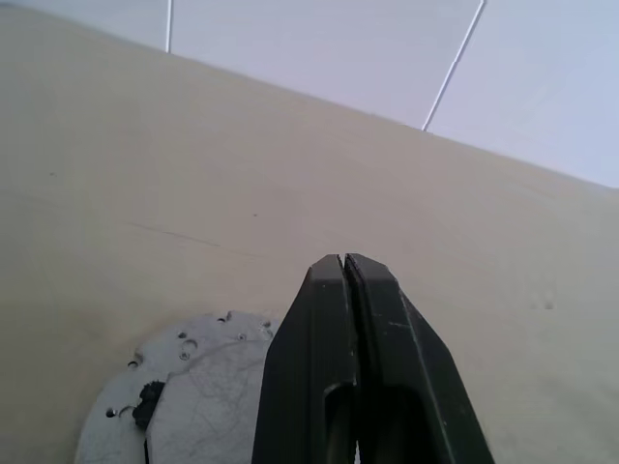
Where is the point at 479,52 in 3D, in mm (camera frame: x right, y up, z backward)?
(232, 245, -513)

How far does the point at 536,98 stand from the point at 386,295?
1.965ft

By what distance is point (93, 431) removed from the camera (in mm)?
116

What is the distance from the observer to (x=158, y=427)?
0.115 metres

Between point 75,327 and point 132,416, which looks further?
point 75,327

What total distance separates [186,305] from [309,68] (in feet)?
1.461

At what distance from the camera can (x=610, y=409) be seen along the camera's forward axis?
0.212 metres

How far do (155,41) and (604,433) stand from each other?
2.079ft

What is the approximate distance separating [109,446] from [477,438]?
0.357 ft

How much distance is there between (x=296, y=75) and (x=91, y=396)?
1.640ft

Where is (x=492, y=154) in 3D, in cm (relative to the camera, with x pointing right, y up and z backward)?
(28.1, 12.0, -57.9)

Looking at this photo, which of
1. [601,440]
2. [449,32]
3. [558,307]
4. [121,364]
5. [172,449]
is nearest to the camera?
[172,449]

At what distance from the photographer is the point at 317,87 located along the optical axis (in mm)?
554

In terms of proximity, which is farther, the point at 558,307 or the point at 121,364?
the point at 558,307

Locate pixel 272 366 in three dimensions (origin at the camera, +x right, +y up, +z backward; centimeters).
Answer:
(-0.6, -2.2, -6.2)

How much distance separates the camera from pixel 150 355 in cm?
13.9

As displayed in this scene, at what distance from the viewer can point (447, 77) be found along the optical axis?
0.536m

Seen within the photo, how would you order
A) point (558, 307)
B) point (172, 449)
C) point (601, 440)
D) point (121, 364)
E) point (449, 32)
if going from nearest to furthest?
1. point (172, 449)
2. point (121, 364)
3. point (601, 440)
4. point (558, 307)
5. point (449, 32)

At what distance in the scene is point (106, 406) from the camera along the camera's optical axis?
121mm

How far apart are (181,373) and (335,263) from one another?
7.7cm

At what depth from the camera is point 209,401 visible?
0.405 ft

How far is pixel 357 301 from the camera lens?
0.241ft

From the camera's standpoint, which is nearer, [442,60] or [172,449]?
[172,449]
